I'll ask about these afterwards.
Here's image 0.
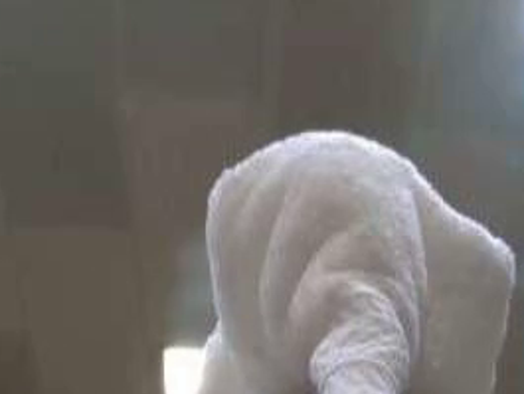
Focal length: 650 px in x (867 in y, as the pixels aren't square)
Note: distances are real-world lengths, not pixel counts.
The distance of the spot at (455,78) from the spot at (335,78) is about 0.7 ft.
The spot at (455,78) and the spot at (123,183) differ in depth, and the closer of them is the spot at (455,78).
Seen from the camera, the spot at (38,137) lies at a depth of 4.2 ft.
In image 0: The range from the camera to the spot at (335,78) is 3.8 ft.
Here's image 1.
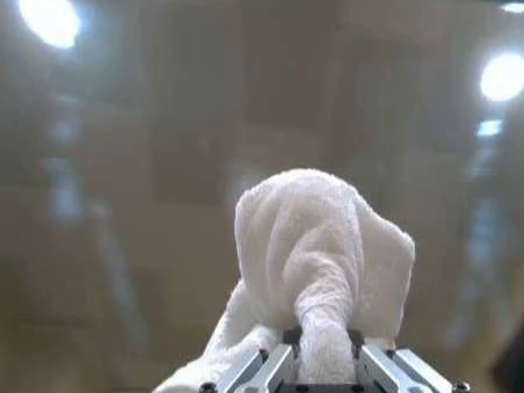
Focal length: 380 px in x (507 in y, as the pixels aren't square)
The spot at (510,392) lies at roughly 4.4 ft from the camera.
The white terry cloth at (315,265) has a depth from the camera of 0.6 ft.
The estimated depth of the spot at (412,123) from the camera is 3.6 ft.
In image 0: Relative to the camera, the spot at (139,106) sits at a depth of 4.0 ft.
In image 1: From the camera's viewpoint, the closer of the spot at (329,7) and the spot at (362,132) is the spot at (329,7).
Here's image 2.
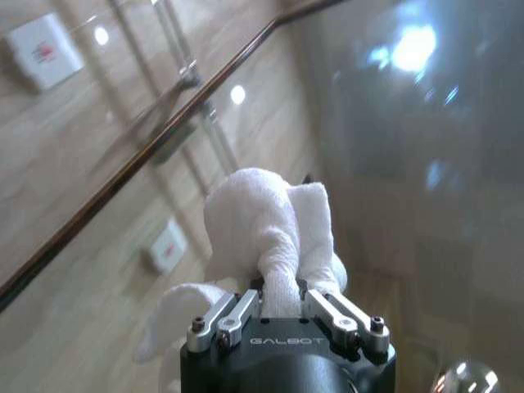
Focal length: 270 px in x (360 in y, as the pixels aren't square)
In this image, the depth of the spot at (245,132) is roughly 3.4 ft.
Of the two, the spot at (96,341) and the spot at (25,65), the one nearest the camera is the spot at (25,65).
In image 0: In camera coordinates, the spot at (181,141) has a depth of 4.1 ft.
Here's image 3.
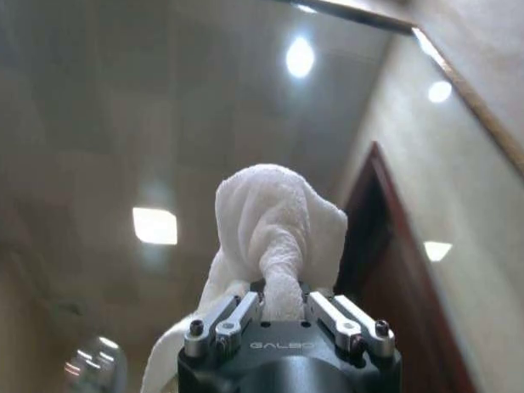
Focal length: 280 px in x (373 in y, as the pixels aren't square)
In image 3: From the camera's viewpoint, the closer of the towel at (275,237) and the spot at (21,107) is the towel at (275,237).
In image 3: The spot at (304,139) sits 4.3 ft from the camera.
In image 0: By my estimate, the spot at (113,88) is 4.0 ft from the camera.
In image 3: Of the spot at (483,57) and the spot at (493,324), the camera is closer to the spot at (493,324).
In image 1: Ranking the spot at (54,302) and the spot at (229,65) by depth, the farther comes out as the spot at (54,302).
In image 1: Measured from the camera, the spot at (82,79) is 3.7 ft away.
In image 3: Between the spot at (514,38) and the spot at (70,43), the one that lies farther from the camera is the spot at (70,43).
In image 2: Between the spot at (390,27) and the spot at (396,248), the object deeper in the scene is the spot at (396,248).
